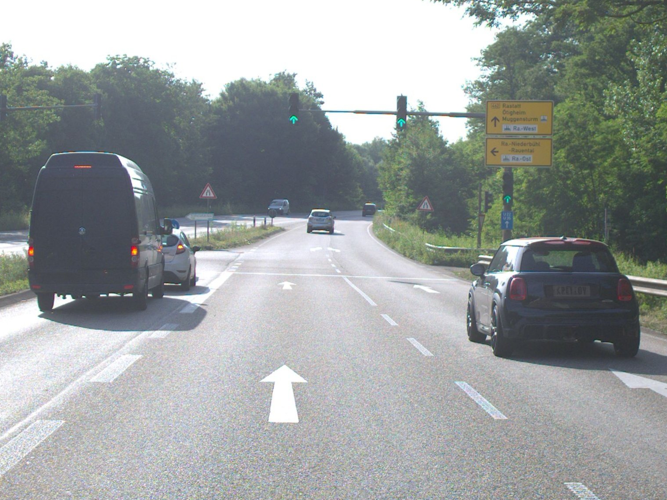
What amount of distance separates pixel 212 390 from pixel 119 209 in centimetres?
1232

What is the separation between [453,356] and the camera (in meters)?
18.3

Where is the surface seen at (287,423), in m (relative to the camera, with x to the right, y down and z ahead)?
(-0.36, 1.36, 11.80)

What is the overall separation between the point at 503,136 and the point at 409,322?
91.3 feet

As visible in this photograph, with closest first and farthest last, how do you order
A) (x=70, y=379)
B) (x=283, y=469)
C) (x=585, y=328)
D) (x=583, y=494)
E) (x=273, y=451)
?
(x=583, y=494) < (x=283, y=469) < (x=273, y=451) < (x=70, y=379) < (x=585, y=328)

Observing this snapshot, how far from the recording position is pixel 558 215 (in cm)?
7762

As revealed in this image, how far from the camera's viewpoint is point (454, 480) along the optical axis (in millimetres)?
9364

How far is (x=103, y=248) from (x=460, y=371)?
11174 mm

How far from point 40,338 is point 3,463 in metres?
10.8

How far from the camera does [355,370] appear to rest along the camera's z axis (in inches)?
637

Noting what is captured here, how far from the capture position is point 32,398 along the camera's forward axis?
44.1 feet

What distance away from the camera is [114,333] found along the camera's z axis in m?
21.5

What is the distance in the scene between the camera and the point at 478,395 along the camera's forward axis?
14.1 m

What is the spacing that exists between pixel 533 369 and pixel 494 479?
25.8ft

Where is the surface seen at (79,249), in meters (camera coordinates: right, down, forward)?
(-4.41, -0.01, 25.98)

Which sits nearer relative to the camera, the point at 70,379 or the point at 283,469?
the point at 283,469

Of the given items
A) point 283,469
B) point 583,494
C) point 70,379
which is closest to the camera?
point 583,494

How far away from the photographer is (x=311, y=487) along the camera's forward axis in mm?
9030

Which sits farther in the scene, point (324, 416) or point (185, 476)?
point (324, 416)

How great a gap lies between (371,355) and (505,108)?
3419cm

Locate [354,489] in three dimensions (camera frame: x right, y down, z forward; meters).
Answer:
(0.13, 1.40, 8.87)

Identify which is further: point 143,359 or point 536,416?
point 143,359

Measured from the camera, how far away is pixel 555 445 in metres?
10.8
